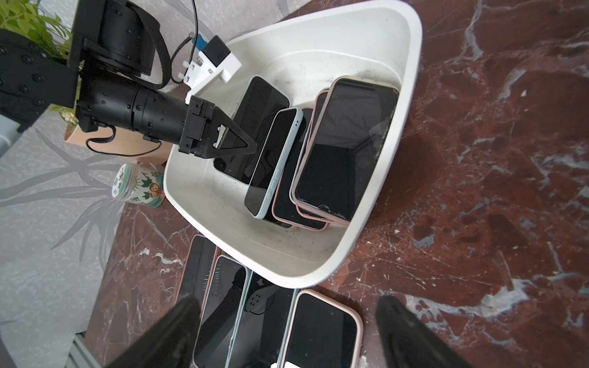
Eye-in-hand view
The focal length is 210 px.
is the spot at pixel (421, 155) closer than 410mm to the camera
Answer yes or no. yes
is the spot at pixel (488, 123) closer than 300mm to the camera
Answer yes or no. yes
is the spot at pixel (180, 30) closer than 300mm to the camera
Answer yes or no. no
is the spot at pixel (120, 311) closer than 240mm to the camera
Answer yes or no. no
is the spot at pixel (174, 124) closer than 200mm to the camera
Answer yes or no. no
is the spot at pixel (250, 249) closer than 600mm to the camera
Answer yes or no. yes
